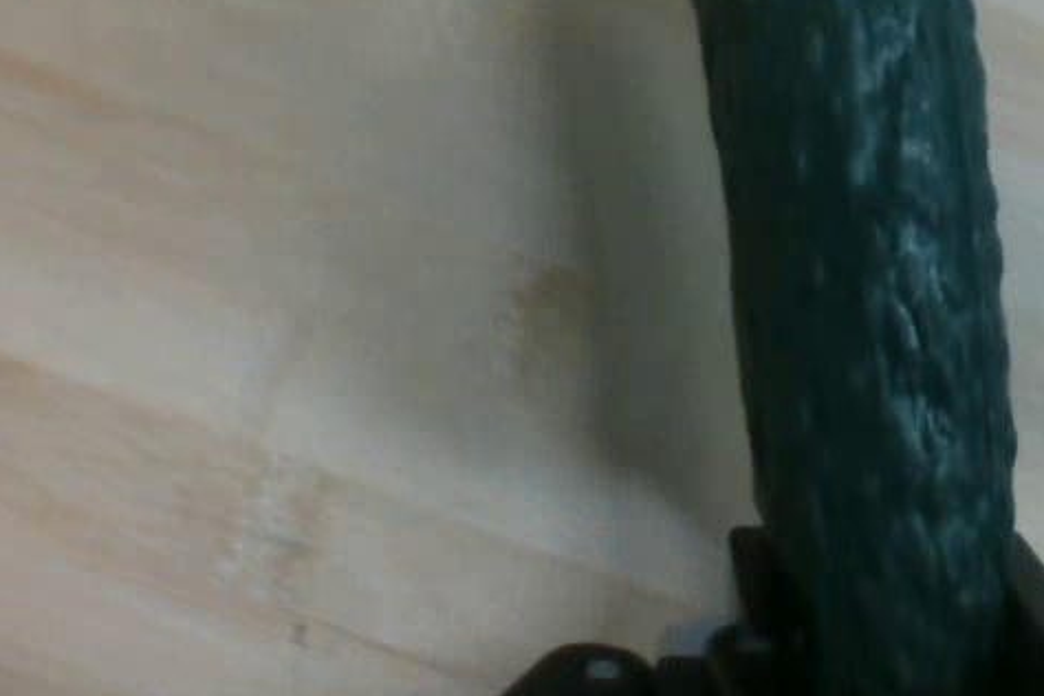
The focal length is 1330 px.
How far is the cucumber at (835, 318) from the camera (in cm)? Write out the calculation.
True size ≈ 2.9 cm
Edge pixels: (736, 332), (998, 297)
Size in the image = sqrt((998 - 736)^2 + (332 - 297)^2) = 264 px
Depth = focal length * true size / size in the image = 1330 * 2.9 / 264 = 14.6 cm
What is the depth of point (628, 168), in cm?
23.2
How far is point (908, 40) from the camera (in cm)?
14.1
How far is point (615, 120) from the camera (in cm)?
23.2
